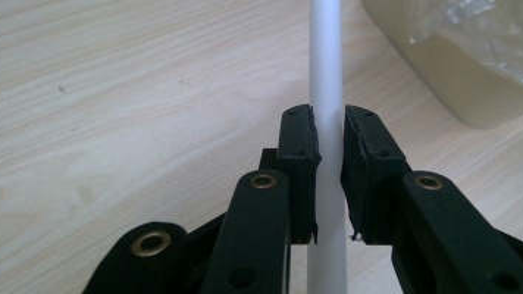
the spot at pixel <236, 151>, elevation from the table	0.0 cm
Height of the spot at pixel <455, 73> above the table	3.1 cm
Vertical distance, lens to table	18.3 cm
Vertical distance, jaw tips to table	7.7 cm
